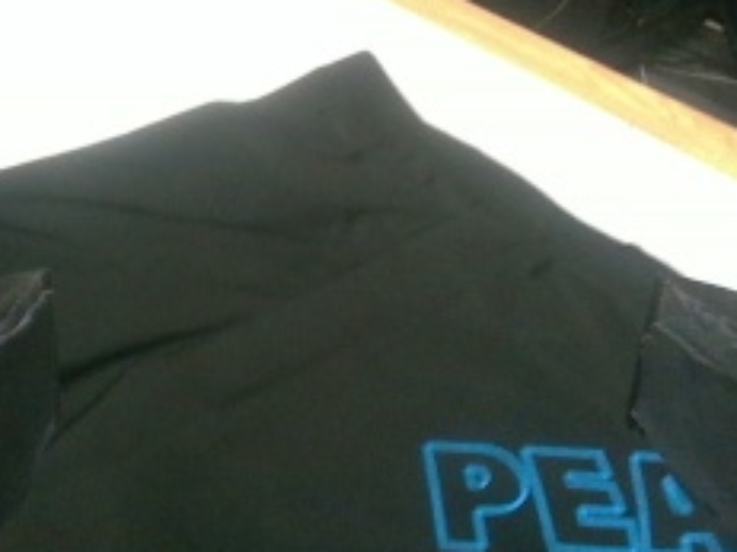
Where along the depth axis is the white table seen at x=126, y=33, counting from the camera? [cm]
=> 45.7 centimetres
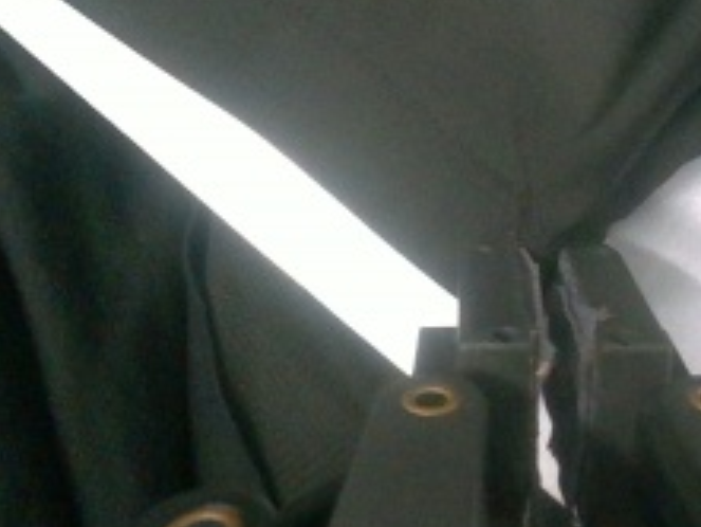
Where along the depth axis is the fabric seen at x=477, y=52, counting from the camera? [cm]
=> 11.3 centimetres
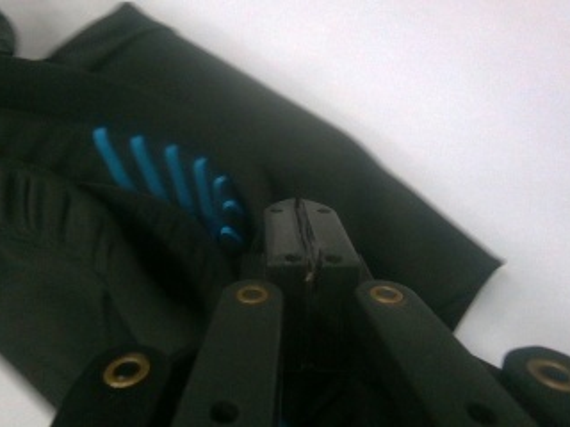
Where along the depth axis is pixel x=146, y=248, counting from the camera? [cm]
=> 13.3 centimetres
